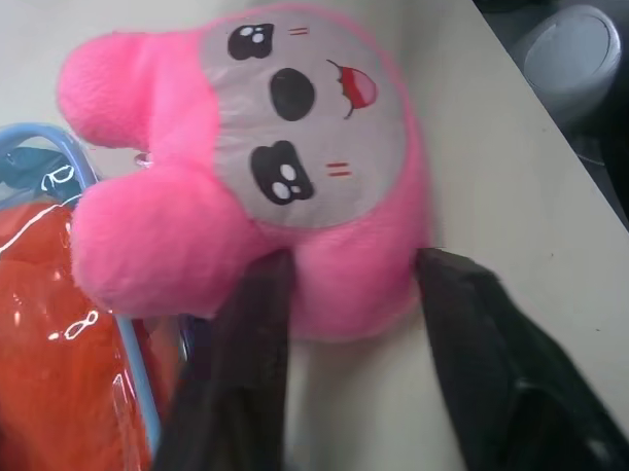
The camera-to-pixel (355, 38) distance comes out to 4 inches.
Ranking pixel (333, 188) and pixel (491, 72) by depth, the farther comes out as pixel (491, 72).
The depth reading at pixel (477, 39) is 7 inches.
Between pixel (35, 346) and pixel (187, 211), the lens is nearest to pixel (187, 211).
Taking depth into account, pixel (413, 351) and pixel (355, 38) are 4 inches apart.
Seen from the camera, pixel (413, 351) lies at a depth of 5 inches.
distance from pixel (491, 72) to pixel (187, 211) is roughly 5 inches
